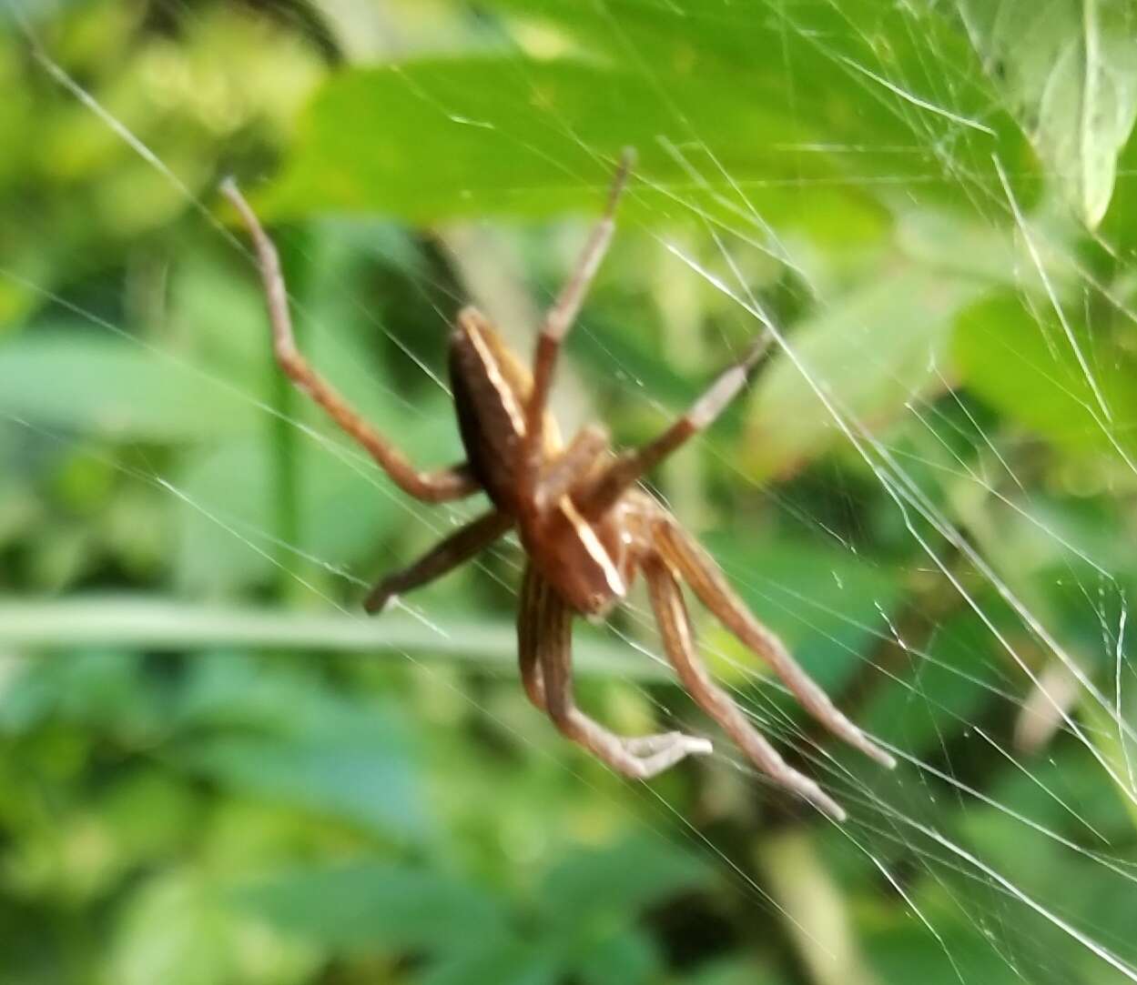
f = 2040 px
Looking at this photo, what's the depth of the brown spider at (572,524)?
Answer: 3.3 inches
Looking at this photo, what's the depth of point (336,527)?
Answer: 4.8 inches
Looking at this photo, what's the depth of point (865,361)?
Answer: 2.9 inches
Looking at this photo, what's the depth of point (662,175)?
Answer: 2.9 inches
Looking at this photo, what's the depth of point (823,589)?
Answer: 3.7 inches
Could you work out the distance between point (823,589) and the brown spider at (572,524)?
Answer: 0.6 inches
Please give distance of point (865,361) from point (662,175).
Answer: 0.4 inches
